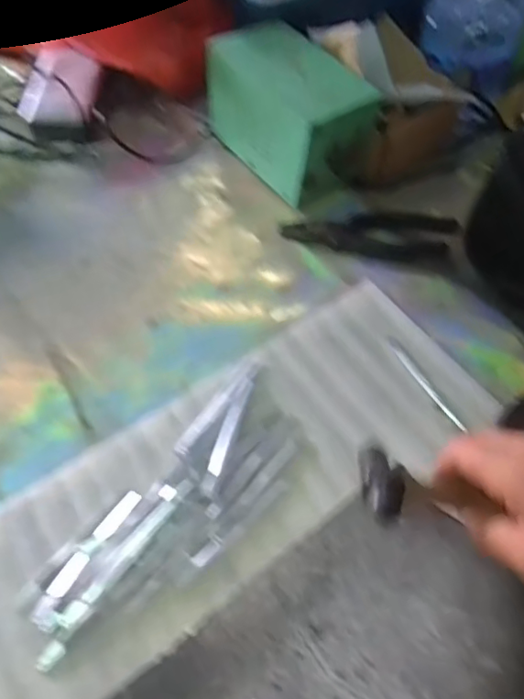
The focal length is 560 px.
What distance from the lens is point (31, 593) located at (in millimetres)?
382

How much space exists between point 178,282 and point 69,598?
0.28 metres

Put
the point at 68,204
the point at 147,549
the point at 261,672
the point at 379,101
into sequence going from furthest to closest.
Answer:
the point at 68,204 → the point at 379,101 → the point at 147,549 → the point at 261,672

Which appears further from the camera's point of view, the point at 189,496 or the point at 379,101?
the point at 379,101

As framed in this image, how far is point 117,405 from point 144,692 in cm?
21.6

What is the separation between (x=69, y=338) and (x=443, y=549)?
13.81 inches

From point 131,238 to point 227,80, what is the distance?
0.603ft

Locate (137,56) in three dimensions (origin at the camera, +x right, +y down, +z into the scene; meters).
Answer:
(-0.141, -0.333, 0.638)

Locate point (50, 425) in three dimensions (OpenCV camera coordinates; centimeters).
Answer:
(-17.0, 6.1, 45.2)

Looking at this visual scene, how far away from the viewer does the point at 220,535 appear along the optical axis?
0.40 m

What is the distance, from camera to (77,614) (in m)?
0.37

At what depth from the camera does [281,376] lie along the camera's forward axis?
18.49 inches

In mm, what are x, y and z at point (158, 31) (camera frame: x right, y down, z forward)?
(-115, -351, 619)

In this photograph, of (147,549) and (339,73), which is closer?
(147,549)

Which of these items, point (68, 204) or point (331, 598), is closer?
point (331, 598)

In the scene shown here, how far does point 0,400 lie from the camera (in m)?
0.46

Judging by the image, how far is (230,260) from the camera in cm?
54.1

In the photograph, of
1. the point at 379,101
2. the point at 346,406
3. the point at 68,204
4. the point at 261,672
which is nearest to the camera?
the point at 261,672

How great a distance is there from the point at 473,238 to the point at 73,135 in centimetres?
44.9

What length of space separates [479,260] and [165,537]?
1.261ft

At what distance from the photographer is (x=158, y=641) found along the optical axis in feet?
1.19

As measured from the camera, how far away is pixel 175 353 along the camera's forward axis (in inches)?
19.11

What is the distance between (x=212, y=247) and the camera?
54.6 centimetres
